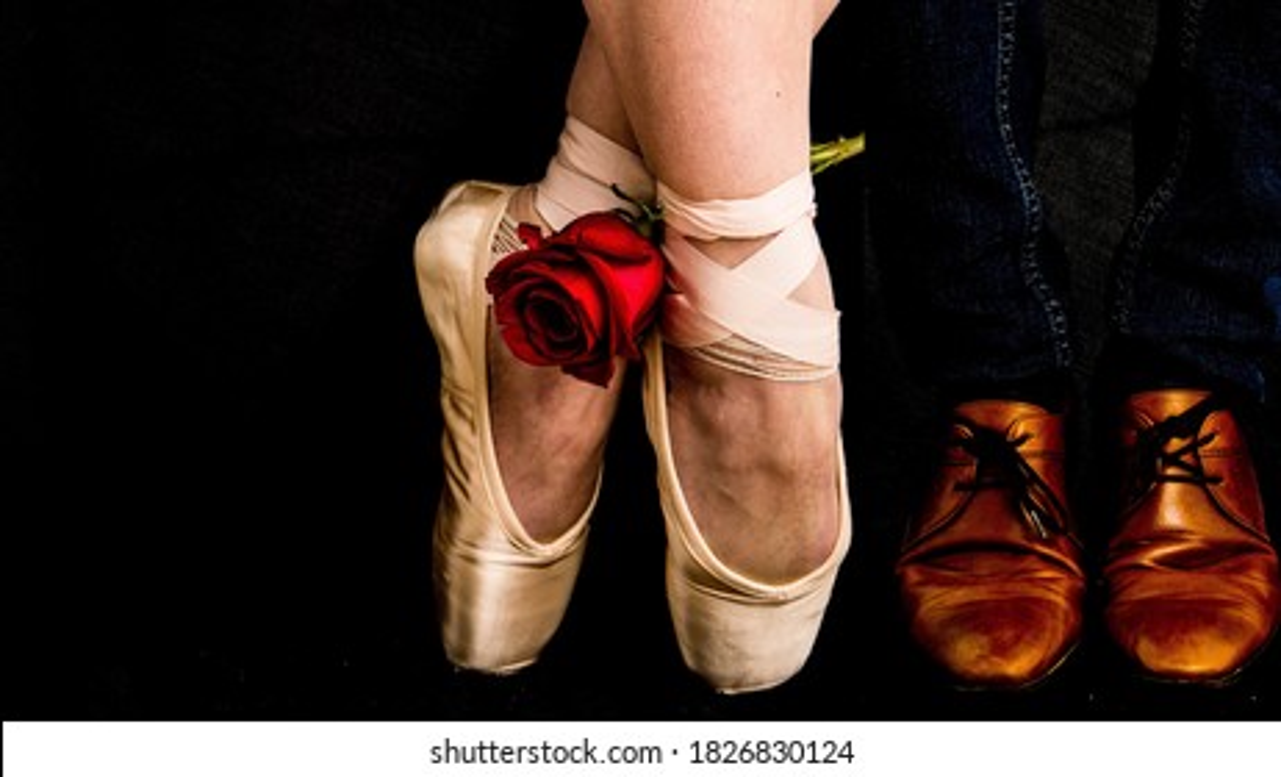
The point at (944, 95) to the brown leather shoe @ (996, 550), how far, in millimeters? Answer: about 246 millimeters
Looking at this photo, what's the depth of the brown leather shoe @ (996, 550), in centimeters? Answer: about 117.7 centimeters
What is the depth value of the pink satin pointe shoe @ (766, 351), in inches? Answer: about 42.0 inches
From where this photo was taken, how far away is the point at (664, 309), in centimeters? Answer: about 107.6 centimeters
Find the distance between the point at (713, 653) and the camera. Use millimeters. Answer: about 1151 millimeters
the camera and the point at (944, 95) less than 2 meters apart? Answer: yes
